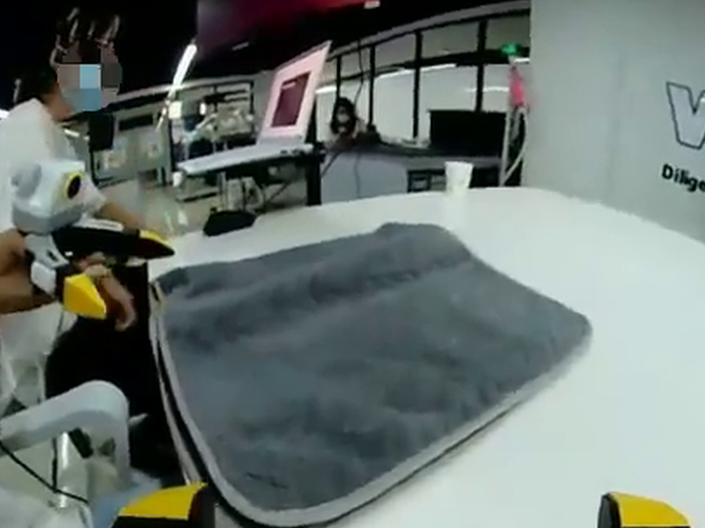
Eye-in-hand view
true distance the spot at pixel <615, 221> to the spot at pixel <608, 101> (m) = 2.00
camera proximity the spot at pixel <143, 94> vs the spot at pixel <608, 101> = spot at pixel <608, 101>
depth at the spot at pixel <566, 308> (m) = 0.31
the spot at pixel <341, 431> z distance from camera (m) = 0.19
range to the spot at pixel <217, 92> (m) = 5.18
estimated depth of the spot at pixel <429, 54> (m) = 3.93
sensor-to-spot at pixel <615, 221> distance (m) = 0.77
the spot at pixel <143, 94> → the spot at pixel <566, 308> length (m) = 6.40
